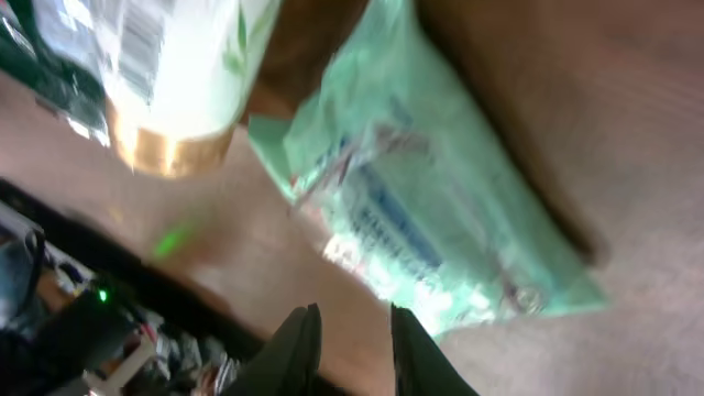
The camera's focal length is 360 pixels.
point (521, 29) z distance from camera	9.8 centimeters
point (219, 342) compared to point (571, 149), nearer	point (571, 149)
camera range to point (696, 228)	10.7 centimeters
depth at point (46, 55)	18.0 centimeters
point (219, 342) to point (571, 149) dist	32.5 centimeters
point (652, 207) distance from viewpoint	10.9 centimeters
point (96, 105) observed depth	19.4 centimeters
